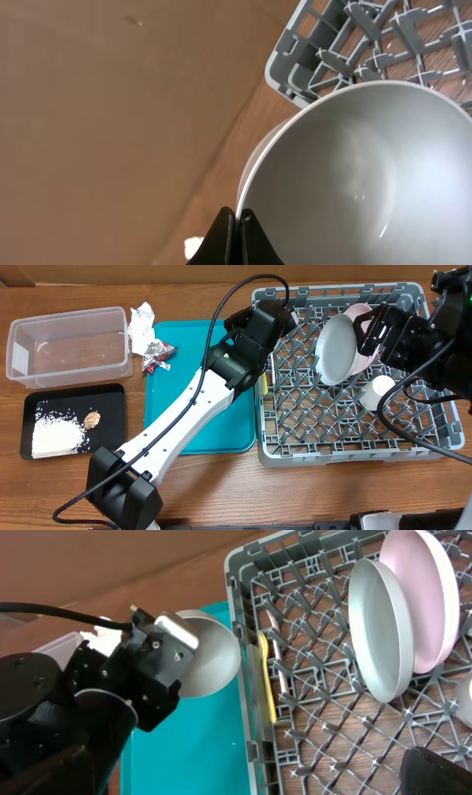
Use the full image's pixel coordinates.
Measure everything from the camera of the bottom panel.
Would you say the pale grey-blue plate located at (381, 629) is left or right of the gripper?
right
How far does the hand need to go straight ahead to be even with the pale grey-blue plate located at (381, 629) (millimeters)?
333
